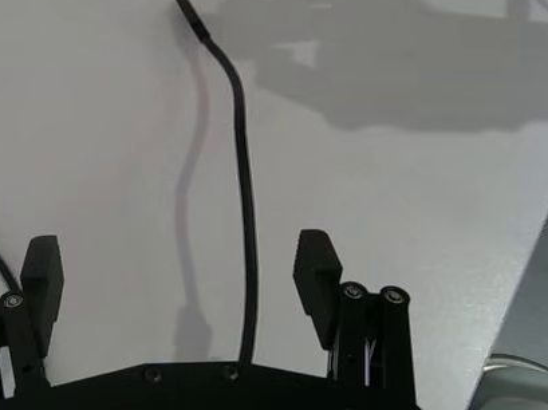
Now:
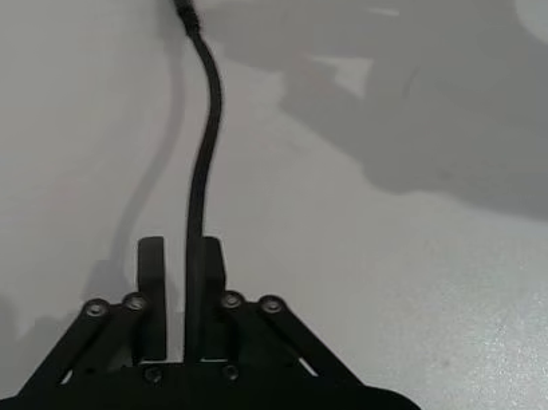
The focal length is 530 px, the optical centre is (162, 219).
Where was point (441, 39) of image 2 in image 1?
[366, 19]
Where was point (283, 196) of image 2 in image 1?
[270, 144]
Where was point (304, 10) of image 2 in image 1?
[262, 13]
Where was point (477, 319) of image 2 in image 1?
[427, 209]
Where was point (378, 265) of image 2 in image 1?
[348, 182]
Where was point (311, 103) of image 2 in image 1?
[279, 77]
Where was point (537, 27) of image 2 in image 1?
[434, 1]
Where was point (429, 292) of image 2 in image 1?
[389, 195]
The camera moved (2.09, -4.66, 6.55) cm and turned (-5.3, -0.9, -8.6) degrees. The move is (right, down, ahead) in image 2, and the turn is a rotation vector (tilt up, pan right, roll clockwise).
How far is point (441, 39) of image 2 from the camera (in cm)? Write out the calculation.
Match in image 1: (366, 19)
Lens distortion: small
Corrected for the turn = (366, 19) rotated by (5.3, 0.9, 8.6) degrees = (416, -5)
Shift in y = -5 - 39 = -44 px
Pixels from centre = -5 - 219 = -224 px
Depth = (focal length * move down - pixels from centre * move ahead) / shift = (530 * (-4.66) - (-224) * 6.55) / (-44) = (-2469.8 - (-1467.2)) / (-44) = -1002.6 / (-44) = 22.8 cm
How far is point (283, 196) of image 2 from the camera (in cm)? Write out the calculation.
Match in image 1: (270, 144)
Lens distortion: small
Corrected for the turn = (270, 144) rotated by (5.3, 0.9, 8.6) degrees = (294, 111)
Shift in y = 111 - 196 = -85 px
Pixels from centre = 111 - 219 = -108 px
Depth = (focal length * move down - pixels from centre * move ahead) / shift = (530 * (-4.66) - (-108) * 6.55) / (-85) = (-2469.8 - (-707.4)) / (-85) = -1762.4 / (-85) = 20.7 cm
